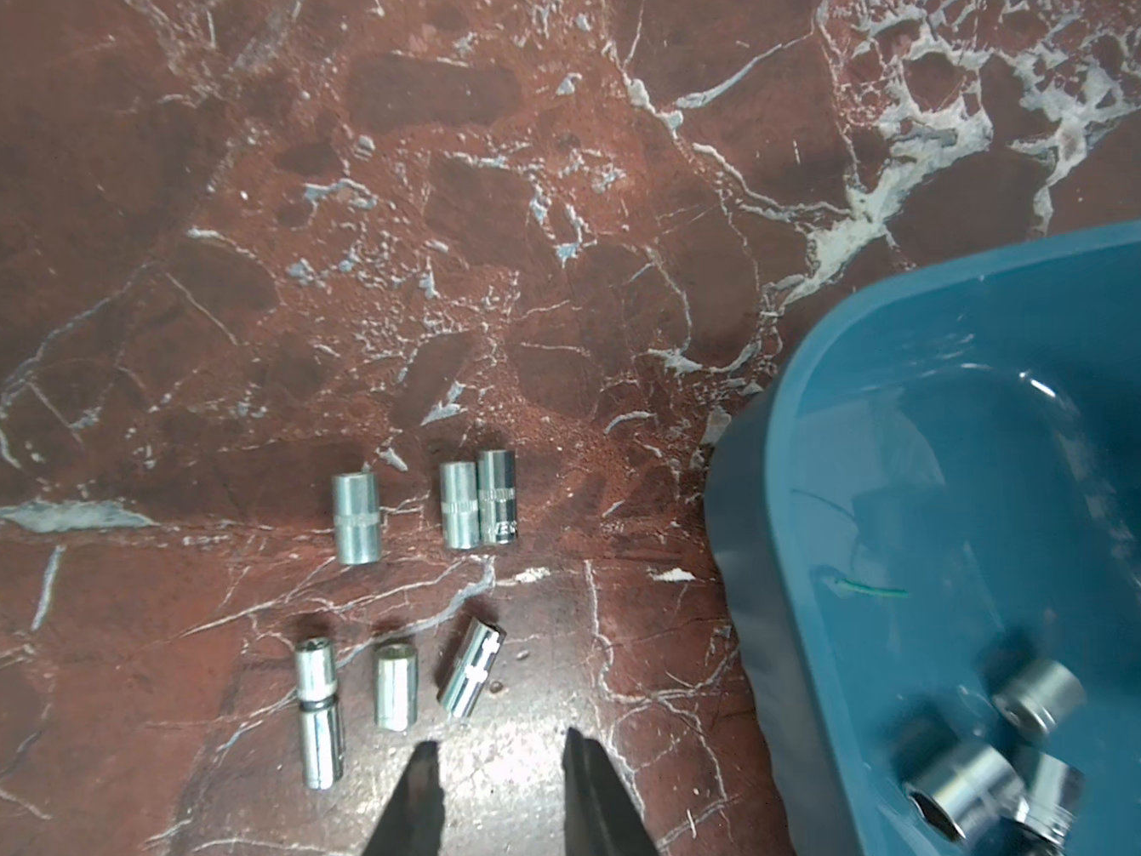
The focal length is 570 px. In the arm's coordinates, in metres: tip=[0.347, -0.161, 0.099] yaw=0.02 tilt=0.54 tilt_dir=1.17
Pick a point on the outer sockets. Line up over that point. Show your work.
Outer sockets: at (395, 687)
Where the gripper would land: (441, 620)
Error right in the picture: about -0.014 m
Error up in the picture: about -0.014 m
Picture right, in the arm's axes = (cos(yaw), sin(yaw)) = (cos(0.02), sin(0.02)) = (1.000, 0.020)
Picture up, in the arm's axes = (-sin(yaw), cos(yaw)) = (-0.020, 1.000)
Move = error right * picture right + error up * picture up = -0.014 * (1.000, 0.020) + (-0.014) * (-0.020, 1.000) = (-0.014, -0.014) m
Target = tip + move = (0.347, -0.161) + (-0.014, -0.014) = (0.333, -0.175) m
Distance to move = sqrt((-0.014)^2 + (-0.014)^2) = 0.01980 m
Lined up to begin with (within 0.02 m)? 0.01980 < 0.02, so yes
